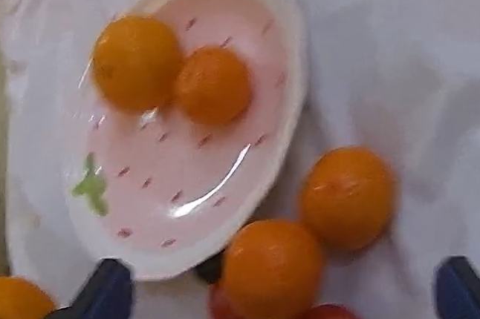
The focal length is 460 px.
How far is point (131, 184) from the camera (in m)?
0.29
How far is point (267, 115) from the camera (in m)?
0.24
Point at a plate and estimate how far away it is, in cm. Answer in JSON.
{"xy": [160, 189], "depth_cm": 27.6}
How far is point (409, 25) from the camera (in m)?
0.20
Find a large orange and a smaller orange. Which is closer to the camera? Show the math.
Large orange: at (271, 277), depth ≈ 16.6 cm
Smaller orange: at (213, 89), depth ≈ 23.5 cm
Depths: 16.6 < 23.5
Closer to the camera: large orange
